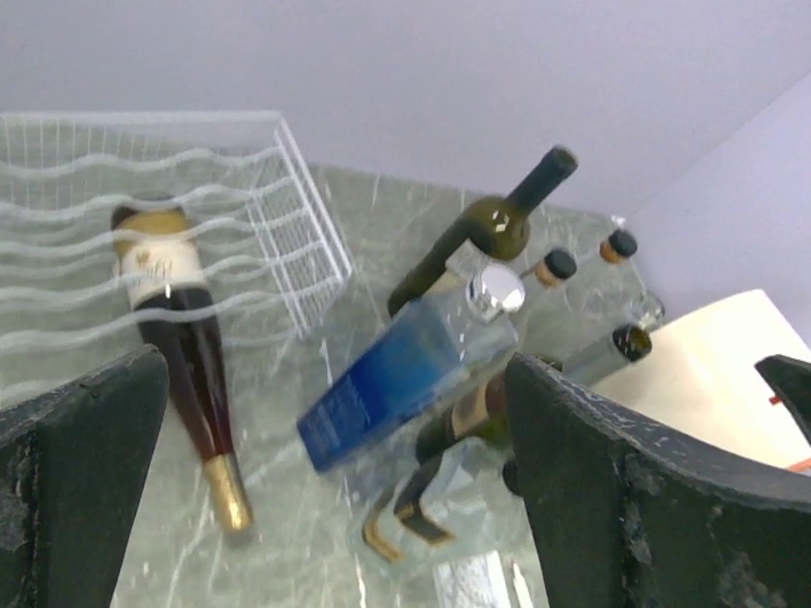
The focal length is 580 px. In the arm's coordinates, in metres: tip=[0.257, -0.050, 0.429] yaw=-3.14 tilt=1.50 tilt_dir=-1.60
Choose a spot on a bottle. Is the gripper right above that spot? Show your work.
Bottle: pixel (487, 227)
Going straight down, the gripper lands at: (141, 578)
Gap right in the picture ≈ 0.239 m
Gap up in the picture ≈ 0.306 m
Picture right, in the arm's axes = (cos(yaw), sin(yaw)) = (cos(-3.14), sin(-3.14)) = (-1.000, -0.002)
Picture up, in the arm's axes = (-sin(yaw), cos(yaw)) = (0.002, -1.000)
Move = gap right × picture right + gap up × picture up = 0.239 × (-1.000, -0.002) + 0.306 × (0.002, -1.000) = (-0.238, -0.306) m
New position = tip + move = (0.257, -0.050) + (-0.238, -0.306) = (0.019, -0.356) m
Distance to move = √((-0.238)² + (-0.306)²) = 0.388 m
Lined up (within 0.02 m)? 0.388 ≥ 0.02, so no
